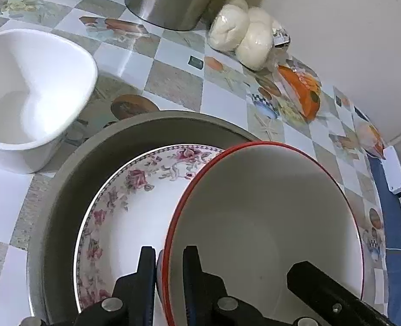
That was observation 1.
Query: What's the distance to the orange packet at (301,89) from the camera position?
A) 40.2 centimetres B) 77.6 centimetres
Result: A
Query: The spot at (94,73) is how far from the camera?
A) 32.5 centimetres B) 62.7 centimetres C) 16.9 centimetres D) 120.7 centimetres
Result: C
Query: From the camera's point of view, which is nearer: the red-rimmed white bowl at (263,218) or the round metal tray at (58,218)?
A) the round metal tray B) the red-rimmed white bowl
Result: A
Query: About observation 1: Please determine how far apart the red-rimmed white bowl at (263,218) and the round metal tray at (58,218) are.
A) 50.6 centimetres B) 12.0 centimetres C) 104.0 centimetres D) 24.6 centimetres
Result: B
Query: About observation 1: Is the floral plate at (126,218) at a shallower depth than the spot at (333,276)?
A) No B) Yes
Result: A
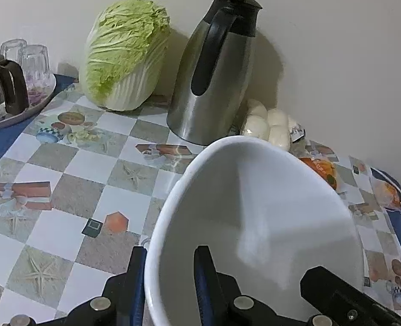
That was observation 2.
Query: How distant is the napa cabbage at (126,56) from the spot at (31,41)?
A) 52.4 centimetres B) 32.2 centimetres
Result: B
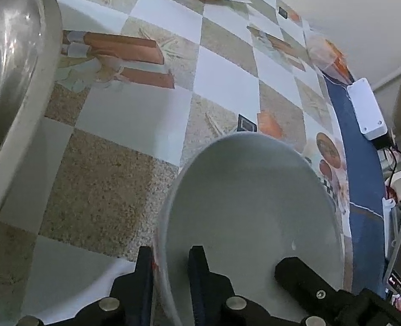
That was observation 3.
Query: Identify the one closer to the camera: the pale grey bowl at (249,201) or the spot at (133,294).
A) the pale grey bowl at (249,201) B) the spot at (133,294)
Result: B
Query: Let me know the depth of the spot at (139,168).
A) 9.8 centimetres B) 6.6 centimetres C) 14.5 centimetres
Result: C
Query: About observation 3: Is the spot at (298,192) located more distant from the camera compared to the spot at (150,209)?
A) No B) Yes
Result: B
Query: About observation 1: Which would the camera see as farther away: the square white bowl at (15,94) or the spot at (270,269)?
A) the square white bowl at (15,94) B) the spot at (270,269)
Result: A
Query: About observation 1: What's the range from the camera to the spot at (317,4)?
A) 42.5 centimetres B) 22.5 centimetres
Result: A
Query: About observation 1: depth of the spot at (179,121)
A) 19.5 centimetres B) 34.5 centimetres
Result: A
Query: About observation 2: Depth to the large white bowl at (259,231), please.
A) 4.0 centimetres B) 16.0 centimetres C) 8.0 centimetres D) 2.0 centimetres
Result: B
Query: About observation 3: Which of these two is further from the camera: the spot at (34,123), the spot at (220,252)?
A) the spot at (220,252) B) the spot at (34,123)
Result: A
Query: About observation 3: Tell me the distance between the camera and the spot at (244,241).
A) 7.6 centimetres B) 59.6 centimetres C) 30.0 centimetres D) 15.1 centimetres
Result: D
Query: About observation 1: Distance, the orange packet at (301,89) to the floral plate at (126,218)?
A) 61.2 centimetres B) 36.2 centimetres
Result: B
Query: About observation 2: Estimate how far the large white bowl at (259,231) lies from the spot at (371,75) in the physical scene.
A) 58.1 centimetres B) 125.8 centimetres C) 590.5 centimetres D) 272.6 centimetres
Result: A
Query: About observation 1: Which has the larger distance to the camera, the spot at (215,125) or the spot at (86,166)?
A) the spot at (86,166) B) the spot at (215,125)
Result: B
